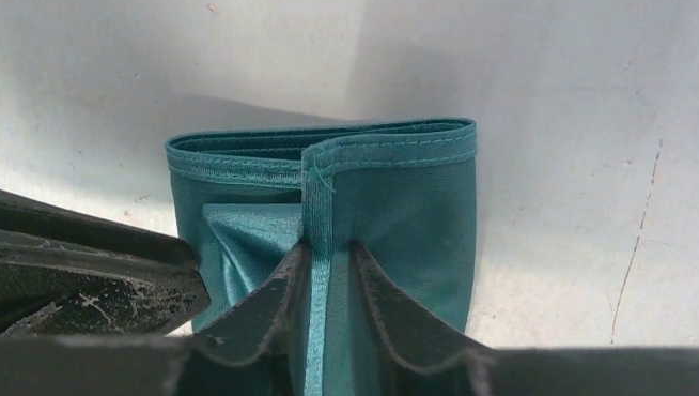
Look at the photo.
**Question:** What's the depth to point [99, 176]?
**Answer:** Estimated at 167 millimetres.

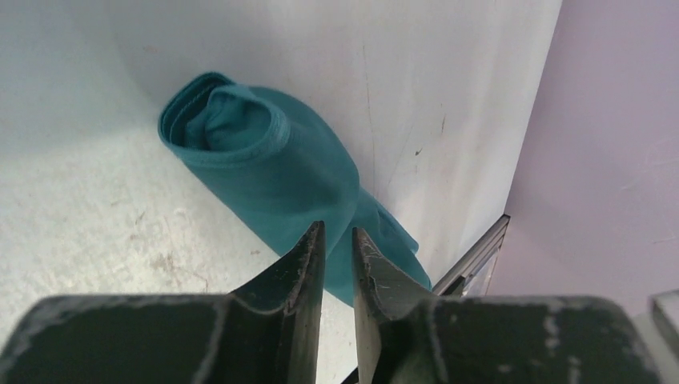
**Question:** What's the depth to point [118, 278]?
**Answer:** Estimated at 158 millimetres.

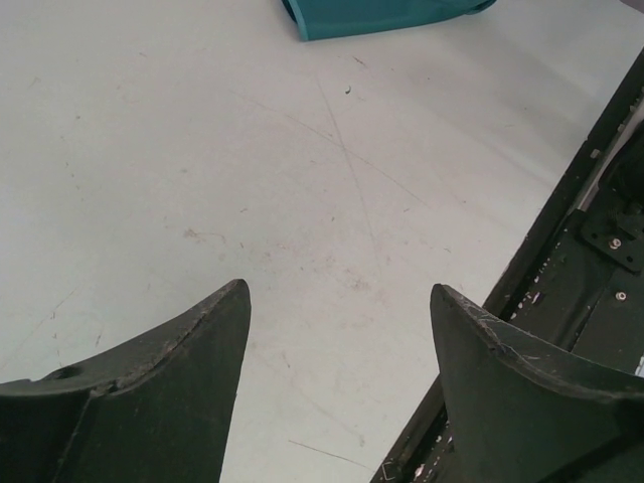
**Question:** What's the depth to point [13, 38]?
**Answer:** Estimated at 510 millimetres.

